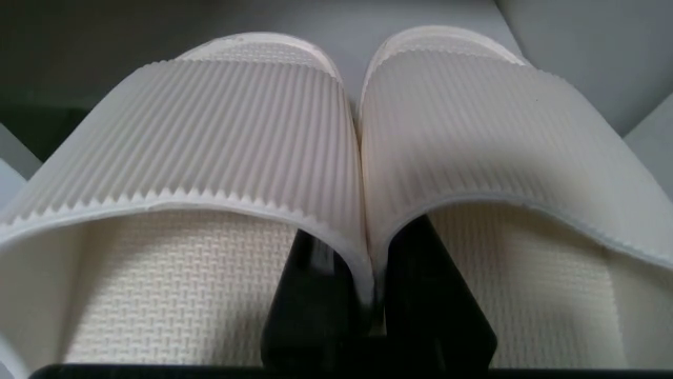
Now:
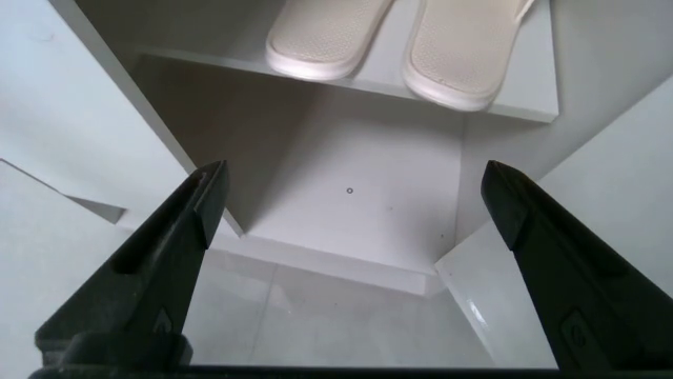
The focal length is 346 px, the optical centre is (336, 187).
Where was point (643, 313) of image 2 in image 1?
on the gripper
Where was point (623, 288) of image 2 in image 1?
on the gripper
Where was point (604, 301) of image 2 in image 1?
on the gripper
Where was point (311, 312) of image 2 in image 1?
out of view
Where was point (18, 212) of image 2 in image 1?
out of view
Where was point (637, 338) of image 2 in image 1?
on the gripper
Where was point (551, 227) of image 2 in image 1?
on the gripper
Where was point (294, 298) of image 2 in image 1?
out of view
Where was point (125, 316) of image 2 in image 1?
on the gripper
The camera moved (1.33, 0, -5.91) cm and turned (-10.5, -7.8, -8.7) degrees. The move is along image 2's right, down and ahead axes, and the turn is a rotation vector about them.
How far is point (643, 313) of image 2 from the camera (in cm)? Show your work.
Match in image 1: it moves with the camera, so can't triangulate
Estimated depth ≈ 6.8 cm
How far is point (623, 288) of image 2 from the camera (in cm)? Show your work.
Match in image 1: it moves with the camera, so can't triangulate
Estimated depth ≈ 7.3 cm
